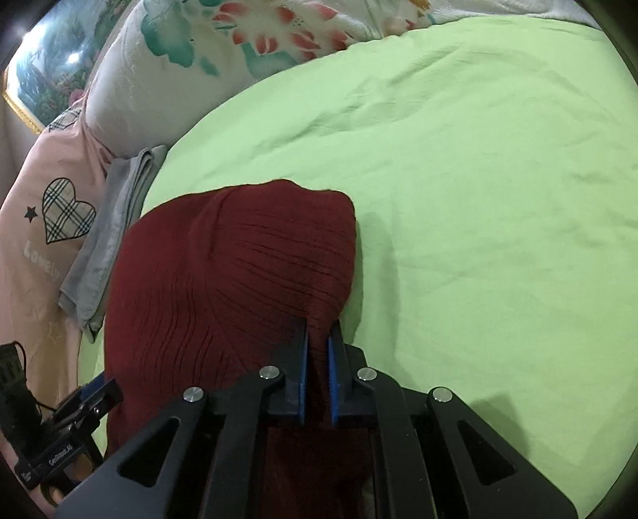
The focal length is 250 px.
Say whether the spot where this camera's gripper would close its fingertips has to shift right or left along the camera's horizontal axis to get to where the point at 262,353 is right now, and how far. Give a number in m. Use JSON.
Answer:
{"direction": "left", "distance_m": 0.027}

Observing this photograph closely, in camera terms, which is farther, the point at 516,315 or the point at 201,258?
the point at 201,258

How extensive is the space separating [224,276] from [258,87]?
382mm

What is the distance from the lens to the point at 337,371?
81 millimetres

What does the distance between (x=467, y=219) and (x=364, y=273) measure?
0.070 meters

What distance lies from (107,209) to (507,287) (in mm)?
813

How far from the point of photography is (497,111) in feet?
0.411

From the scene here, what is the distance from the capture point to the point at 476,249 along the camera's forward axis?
0.354ft

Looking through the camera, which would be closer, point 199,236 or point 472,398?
point 472,398

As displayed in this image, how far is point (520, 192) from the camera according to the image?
101mm

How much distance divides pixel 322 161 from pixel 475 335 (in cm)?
19.1

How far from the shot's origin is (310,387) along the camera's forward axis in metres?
0.096

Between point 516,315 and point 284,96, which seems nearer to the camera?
point 516,315

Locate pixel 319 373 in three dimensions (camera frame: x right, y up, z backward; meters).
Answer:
(0.002, -0.047, -0.098)

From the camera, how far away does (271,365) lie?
0.087 metres

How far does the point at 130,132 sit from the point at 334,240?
68.6 cm

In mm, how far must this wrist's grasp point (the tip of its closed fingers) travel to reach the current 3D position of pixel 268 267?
43

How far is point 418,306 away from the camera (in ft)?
0.379

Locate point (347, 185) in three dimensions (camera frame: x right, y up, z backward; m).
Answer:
(0.025, 0.062, -0.188)

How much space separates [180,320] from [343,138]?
210 mm

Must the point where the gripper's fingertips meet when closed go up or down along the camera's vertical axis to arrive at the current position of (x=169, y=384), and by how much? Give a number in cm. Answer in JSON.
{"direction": "down", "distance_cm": 2.9}

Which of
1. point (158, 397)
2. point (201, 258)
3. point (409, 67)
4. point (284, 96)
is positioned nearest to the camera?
point (158, 397)

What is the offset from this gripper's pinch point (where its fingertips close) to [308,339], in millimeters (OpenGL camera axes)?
(-5, 3, 25)

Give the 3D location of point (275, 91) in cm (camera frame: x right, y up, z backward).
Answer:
(-6.3, 26.8, -31.2)

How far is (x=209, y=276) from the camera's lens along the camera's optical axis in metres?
0.137

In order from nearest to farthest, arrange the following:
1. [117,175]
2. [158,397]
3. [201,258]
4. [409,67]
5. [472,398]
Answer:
[472,398]
[158,397]
[201,258]
[409,67]
[117,175]

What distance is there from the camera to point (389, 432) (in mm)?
52
